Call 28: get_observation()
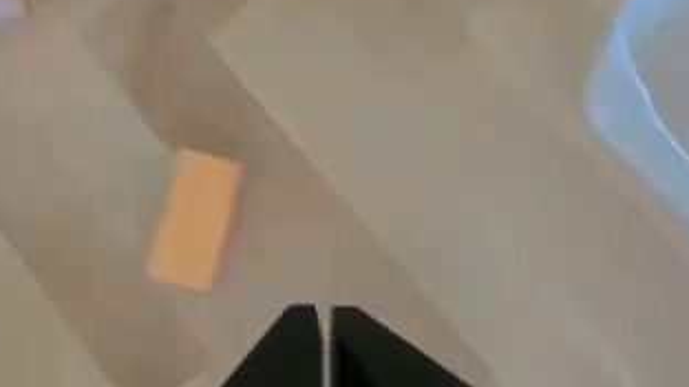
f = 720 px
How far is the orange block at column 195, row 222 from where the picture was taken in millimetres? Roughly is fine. 328
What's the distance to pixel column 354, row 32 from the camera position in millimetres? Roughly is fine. 351
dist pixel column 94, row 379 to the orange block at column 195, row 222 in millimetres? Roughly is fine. 94
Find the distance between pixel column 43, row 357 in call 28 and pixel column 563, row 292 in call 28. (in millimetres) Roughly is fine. 249
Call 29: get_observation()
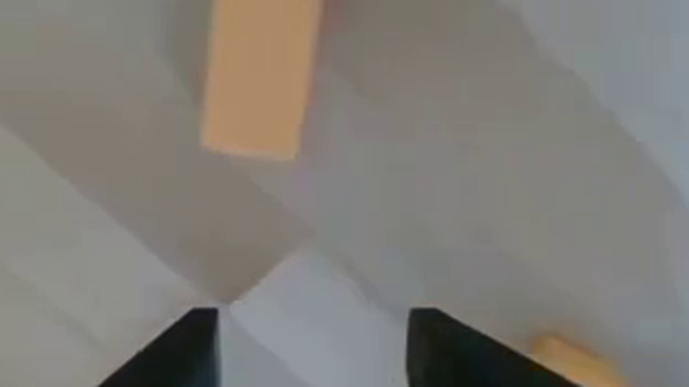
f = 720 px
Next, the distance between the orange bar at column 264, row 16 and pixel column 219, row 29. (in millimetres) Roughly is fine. 13
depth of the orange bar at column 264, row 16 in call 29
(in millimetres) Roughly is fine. 200
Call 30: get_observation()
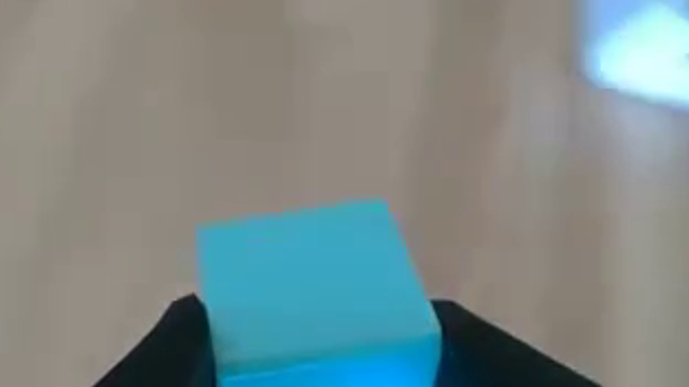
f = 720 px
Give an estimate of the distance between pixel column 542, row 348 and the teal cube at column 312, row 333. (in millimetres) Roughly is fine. 365
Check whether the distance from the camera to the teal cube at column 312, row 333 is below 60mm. No
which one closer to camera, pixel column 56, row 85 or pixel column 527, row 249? pixel column 56, row 85
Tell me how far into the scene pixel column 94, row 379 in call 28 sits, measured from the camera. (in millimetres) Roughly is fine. 332
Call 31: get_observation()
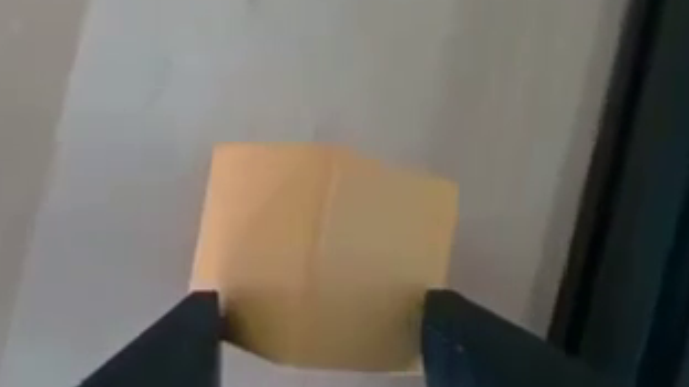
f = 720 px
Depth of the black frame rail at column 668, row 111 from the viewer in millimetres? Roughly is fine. 133
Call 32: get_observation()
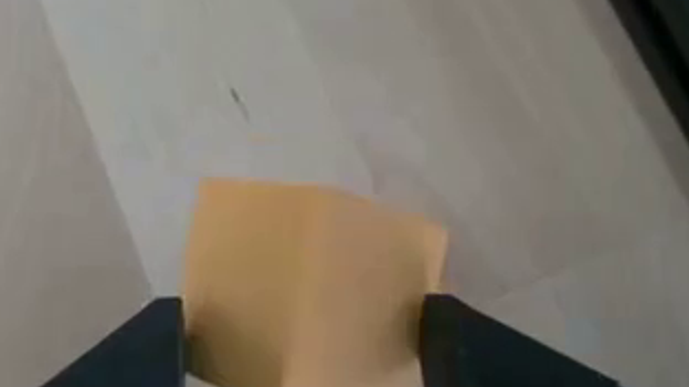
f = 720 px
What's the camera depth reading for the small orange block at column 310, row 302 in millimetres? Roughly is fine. 99
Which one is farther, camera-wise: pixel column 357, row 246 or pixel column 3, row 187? pixel column 3, row 187
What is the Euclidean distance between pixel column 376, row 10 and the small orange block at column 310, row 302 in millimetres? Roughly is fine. 61
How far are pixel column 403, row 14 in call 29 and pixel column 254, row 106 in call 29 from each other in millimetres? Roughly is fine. 52
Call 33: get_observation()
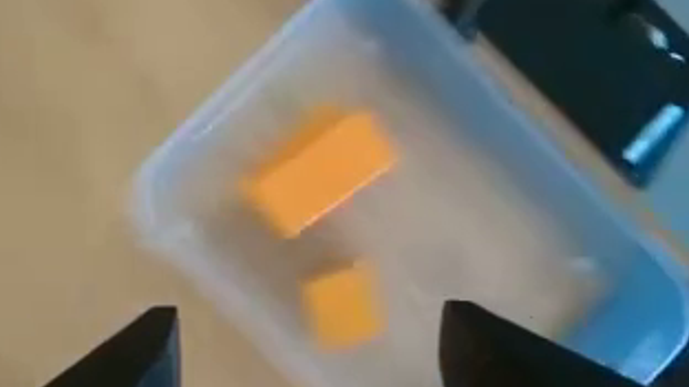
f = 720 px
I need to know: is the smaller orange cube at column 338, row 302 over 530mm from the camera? No
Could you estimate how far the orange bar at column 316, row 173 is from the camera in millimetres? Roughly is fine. 320
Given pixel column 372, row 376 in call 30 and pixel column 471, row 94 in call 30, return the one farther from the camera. pixel column 471, row 94 in call 30
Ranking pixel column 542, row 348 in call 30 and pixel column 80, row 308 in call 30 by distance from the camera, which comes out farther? pixel column 542, row 348 in call 30
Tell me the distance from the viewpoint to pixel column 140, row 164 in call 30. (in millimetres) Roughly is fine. 379
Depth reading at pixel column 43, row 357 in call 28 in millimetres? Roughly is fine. 334
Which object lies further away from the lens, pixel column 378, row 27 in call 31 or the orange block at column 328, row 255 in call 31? pixel column 378, row 27 in call 31
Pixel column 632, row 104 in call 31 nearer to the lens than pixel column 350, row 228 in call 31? No
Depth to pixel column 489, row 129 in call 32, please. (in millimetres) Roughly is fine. 130
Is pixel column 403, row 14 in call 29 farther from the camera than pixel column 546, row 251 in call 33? No
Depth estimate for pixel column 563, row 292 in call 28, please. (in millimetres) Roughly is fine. 333
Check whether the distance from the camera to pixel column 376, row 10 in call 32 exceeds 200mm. No
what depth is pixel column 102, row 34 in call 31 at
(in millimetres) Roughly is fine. 126
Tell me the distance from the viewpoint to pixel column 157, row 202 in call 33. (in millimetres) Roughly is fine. 341
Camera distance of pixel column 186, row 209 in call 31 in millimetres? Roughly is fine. 128
